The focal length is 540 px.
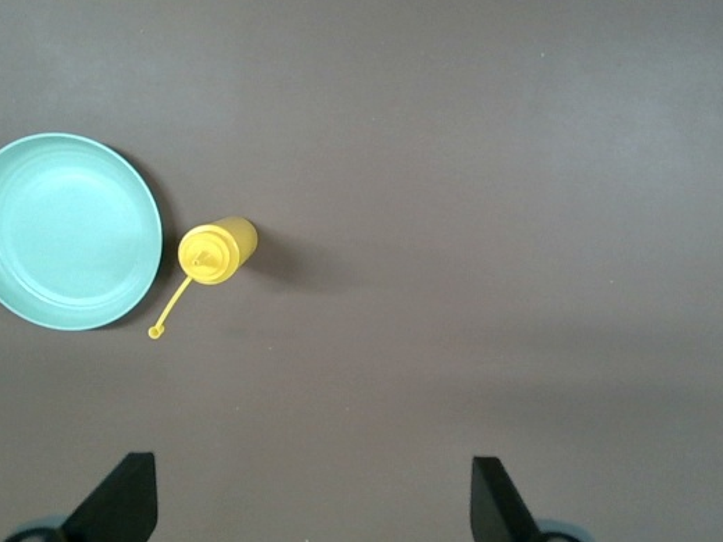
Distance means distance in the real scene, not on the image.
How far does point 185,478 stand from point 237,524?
3.19 inches

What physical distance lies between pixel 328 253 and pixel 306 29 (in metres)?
0.22

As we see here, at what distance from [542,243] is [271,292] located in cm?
29.0

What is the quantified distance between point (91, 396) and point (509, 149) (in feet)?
1.72

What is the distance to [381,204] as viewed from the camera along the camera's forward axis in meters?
0.56

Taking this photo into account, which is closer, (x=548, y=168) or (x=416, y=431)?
(x=548, y=168)

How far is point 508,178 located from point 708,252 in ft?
0.75

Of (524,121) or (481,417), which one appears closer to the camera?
(524,121)

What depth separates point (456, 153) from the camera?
21.60 inches

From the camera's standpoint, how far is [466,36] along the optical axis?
530mm

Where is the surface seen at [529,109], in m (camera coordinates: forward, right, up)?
(0.543, 0.169, 0.163)

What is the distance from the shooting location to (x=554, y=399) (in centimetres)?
59.6

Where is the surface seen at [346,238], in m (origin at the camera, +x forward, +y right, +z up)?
(0.561, -0.015, 0.034)

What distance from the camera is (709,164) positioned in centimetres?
55.5

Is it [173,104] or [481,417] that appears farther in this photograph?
[481,417]

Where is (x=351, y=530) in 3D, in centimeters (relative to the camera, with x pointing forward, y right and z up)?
(62.0, -1.2, -30.1)

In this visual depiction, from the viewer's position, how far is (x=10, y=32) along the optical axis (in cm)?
52.4

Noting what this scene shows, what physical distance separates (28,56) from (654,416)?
30.03 inches

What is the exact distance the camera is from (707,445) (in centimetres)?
60.7

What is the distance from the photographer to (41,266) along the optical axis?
0.56 meters

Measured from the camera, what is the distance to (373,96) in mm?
538
